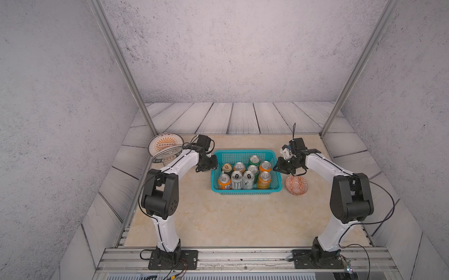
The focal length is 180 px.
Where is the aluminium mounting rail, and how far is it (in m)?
(208, 260), 0.757 m
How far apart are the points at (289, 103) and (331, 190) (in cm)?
68.6
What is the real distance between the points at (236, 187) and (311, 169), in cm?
37.3
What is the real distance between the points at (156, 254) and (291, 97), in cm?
102.7
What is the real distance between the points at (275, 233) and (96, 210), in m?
0.776
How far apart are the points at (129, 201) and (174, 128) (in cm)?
53.0
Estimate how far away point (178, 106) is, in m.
1.098
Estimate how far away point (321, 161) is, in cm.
62.3
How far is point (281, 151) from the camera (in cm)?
91.5
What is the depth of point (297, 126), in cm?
122.3
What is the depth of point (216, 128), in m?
1.224
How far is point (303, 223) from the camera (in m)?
0.848
